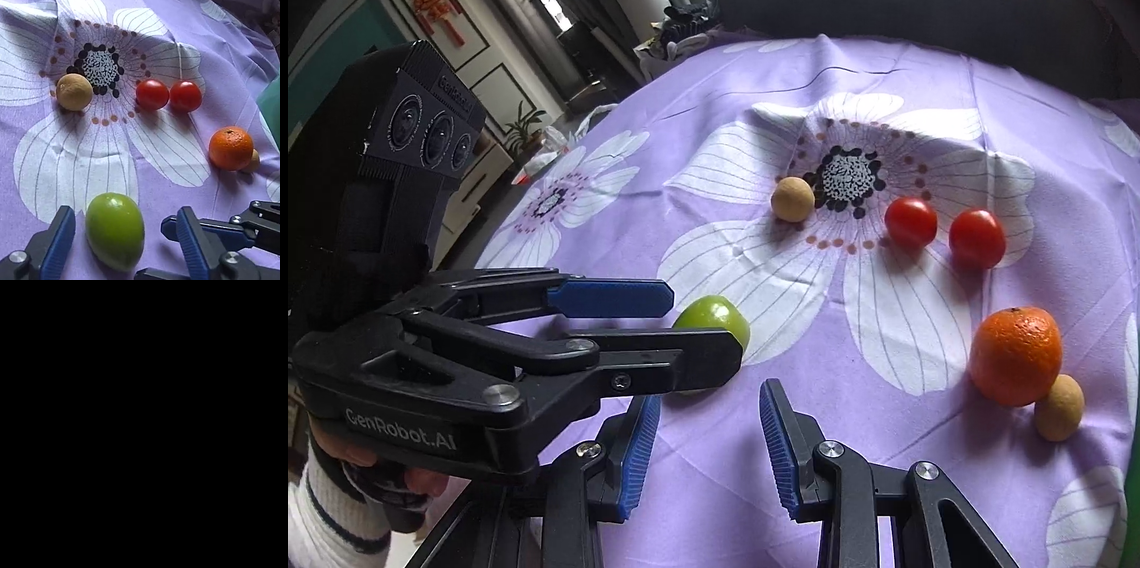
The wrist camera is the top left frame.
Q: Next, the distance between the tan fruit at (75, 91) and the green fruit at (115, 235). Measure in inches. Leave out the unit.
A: 3.9
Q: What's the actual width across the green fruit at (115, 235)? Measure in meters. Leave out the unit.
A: 0.032
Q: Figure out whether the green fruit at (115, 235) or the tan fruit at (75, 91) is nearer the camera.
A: green fruit
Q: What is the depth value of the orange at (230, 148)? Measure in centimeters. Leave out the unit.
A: 19.1
